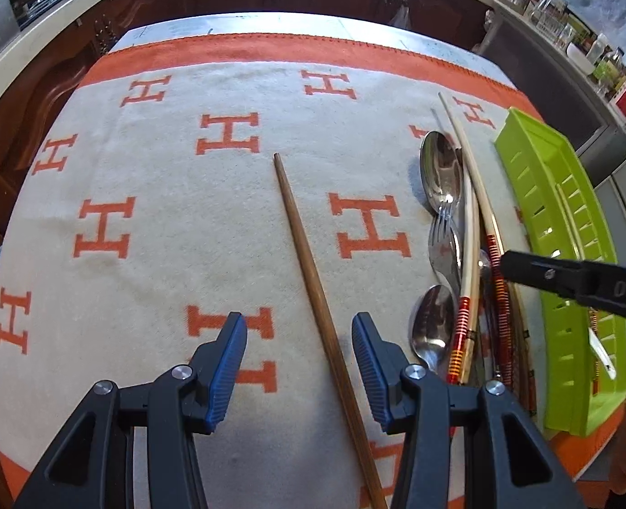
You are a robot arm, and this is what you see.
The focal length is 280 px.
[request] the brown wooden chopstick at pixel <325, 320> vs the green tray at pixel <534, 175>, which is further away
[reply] The green tray.
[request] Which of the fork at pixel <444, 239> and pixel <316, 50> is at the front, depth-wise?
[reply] The fork at pixel <444, 239>.
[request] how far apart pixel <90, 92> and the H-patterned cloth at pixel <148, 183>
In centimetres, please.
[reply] 18.3 centimetres.
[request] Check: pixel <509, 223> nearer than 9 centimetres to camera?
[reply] No.
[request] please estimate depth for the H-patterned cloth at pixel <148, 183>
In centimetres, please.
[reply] 16.2 centimetres.
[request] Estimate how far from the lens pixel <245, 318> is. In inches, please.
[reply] 5.6 inches.
